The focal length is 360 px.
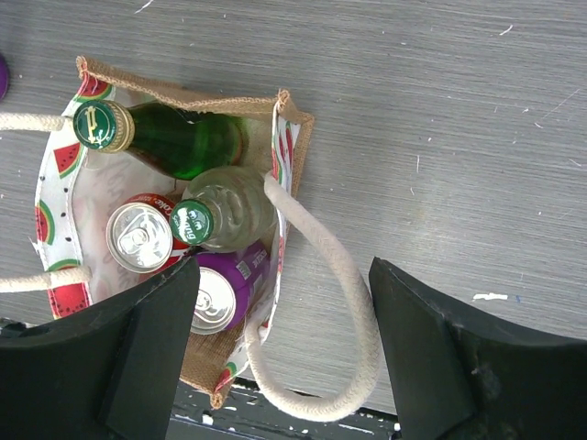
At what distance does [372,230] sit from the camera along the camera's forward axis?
1.181 ft

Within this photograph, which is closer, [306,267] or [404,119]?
[404,119]

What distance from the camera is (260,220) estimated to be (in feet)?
0.854

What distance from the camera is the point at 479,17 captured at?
319mm

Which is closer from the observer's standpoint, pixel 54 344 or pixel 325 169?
pixel 54 344

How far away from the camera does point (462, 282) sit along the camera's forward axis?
14.01 inches

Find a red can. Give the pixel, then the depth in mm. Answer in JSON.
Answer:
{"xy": [138, 236], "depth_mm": 269}

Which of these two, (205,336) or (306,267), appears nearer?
(205,336)

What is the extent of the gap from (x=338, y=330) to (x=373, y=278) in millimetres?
254

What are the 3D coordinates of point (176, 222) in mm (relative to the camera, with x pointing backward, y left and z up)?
(-207, 64, 1)

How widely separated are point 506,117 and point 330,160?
16.5 centimetres

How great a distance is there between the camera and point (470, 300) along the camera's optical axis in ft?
1.173

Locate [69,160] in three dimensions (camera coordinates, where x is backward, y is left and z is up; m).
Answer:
(-0.253, 0.156, 0.045)

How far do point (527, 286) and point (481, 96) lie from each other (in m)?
0.188

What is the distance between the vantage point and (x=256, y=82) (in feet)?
1.160

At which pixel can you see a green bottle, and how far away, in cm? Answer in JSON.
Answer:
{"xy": [170, 137], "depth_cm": 23.2}

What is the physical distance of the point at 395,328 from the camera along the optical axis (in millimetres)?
116

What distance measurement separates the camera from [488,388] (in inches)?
2.42

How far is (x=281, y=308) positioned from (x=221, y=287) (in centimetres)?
13.5

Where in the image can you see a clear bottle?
(221, 215)

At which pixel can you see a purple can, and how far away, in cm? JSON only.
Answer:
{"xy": [221, 293], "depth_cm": 26.6}
